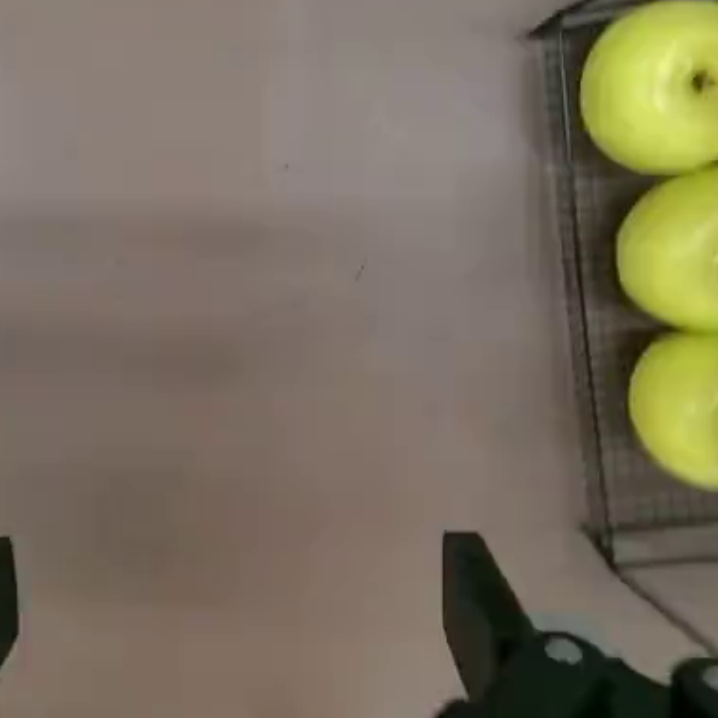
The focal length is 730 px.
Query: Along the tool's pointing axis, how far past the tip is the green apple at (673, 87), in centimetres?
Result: 30.0cm.
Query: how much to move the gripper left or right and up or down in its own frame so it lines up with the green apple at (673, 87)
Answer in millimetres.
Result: Right by 247mm; up by 139mm.
